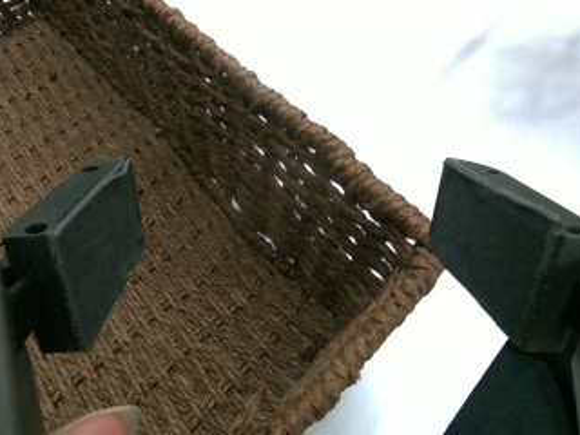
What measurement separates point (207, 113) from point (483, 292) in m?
0.15

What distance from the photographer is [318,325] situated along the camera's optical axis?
225 mm

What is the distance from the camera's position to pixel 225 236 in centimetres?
24.4

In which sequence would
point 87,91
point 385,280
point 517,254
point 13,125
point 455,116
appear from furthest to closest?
point 455,116, point 87,91, point 13,125, point 385,280, point 517,254

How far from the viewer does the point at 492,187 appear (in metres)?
0.08

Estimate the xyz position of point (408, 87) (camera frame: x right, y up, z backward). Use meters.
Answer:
(0.098, 0.107, -0.332)

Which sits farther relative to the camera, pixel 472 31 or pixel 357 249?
pixel 472 31

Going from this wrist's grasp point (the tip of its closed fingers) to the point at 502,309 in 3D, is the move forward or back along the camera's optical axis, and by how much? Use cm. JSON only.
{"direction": "back", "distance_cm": 2.5}

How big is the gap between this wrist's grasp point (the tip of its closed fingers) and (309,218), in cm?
7.1

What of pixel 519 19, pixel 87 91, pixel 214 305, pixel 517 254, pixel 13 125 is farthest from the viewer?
pixel 519 19

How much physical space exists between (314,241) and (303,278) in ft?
0.15

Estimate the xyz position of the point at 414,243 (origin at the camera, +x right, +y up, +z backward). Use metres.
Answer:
(0.040, -0.009, -0.130)

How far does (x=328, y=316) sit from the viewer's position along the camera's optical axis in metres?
0.23

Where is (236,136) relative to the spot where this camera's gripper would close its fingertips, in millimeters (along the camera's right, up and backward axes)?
(-23, 34, -78)

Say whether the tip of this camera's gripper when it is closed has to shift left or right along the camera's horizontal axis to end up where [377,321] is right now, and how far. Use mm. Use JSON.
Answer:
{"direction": "right", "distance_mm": 26}

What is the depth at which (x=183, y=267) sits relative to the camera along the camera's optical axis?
0.762 ft

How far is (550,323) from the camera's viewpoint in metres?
0.08

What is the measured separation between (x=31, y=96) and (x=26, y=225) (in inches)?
10.91

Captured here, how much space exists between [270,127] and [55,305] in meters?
0.11

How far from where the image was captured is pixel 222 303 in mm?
224

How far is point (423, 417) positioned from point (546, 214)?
175mm

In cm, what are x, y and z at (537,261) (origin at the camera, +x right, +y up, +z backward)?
(4.5, -0.8, -7.4)

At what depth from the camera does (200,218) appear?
248 millimetres

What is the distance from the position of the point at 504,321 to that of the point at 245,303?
0.16m

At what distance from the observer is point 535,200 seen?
0.256 ft

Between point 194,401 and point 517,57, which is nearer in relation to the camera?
point 194,401

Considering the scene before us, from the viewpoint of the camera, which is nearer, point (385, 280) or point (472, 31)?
point (385, 280)
